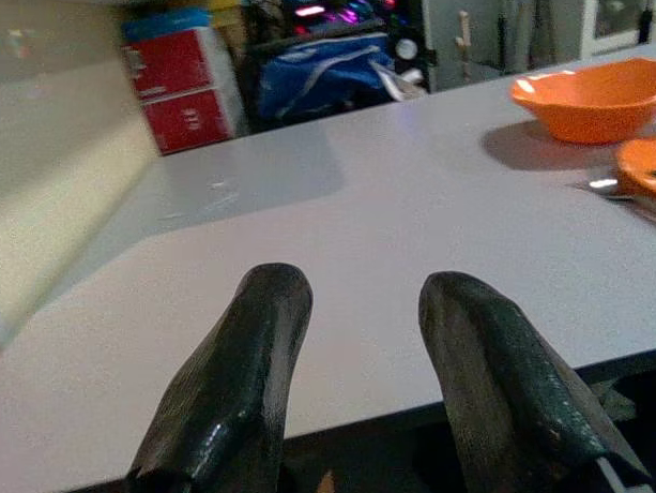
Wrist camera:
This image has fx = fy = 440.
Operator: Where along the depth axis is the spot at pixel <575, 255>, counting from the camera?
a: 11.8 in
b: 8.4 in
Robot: a
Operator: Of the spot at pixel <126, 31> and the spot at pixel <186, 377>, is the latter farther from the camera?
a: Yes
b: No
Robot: b
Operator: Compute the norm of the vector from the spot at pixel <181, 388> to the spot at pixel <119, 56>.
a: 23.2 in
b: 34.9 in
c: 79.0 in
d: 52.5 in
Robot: b
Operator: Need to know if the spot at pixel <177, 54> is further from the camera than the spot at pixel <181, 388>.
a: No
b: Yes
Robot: b
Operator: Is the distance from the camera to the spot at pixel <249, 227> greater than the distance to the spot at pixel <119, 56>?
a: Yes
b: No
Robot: b
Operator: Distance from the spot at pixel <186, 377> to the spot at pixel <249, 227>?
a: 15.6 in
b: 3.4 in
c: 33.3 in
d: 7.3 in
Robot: a
